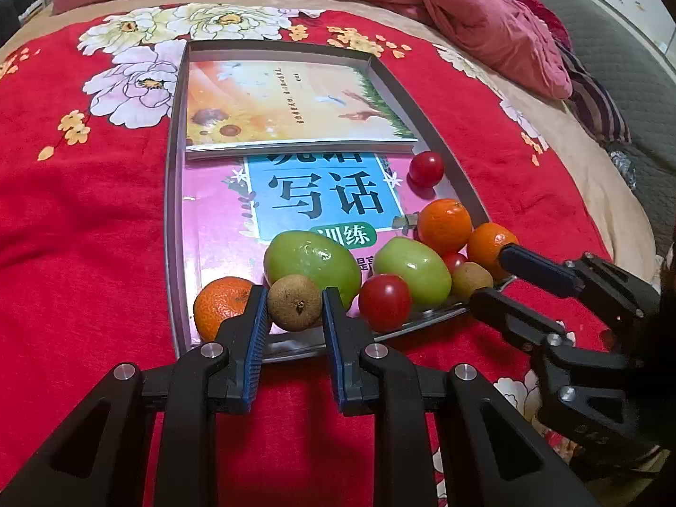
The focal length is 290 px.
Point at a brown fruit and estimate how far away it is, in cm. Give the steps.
Pixel: (294, 300)
Edges: (294, 274), (294, 330)
Apparent size = 330 - 274 = 56 px
Physical size ≈ 2.3 cm
Distance = focal length · physical size / apparent size = 290 · 2.3 / 56 = 11.9 cm
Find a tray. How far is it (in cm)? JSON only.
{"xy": [210, 240], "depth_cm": 17.3}
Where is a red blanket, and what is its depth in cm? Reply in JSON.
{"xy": [57, 246], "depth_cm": 15.2}
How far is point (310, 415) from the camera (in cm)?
13.2
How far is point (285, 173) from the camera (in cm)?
21.3
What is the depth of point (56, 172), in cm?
16.4
